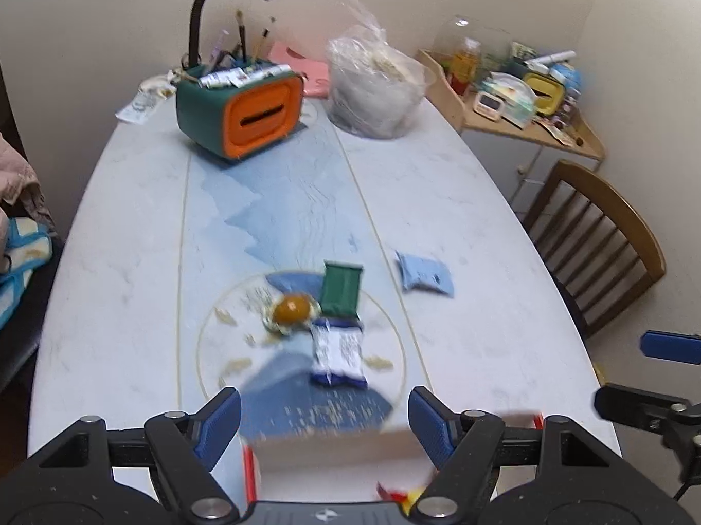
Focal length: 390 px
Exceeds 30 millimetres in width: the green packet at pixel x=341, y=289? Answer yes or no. yes
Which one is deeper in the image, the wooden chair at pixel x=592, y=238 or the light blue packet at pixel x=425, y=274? wooden chair
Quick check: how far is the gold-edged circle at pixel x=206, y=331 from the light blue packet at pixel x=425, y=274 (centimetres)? 30.4
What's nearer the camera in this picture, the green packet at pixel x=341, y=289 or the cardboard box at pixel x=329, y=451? cardboard box
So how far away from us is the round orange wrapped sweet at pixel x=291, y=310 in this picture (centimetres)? 45.0
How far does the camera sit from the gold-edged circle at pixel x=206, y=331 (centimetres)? 44.7
